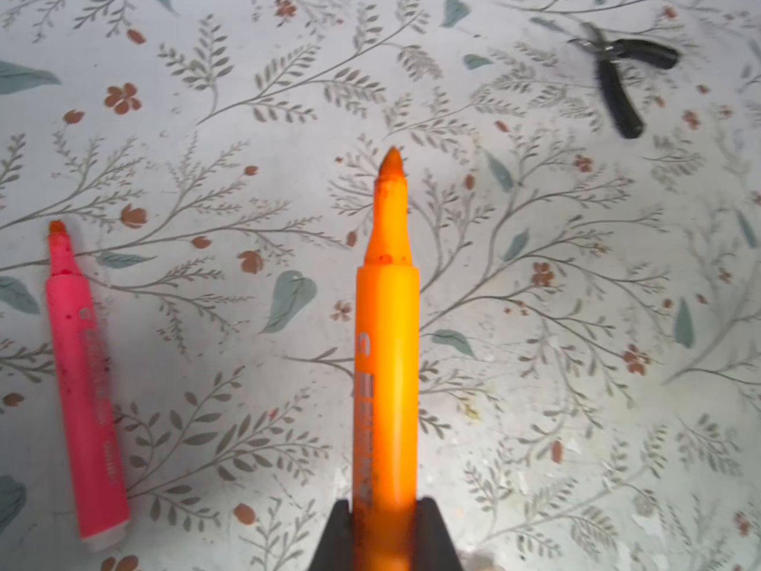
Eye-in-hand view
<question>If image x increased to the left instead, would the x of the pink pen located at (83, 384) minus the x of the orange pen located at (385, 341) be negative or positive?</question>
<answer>positive</answer>
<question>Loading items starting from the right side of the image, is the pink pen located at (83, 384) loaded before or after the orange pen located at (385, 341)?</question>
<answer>after</answer>
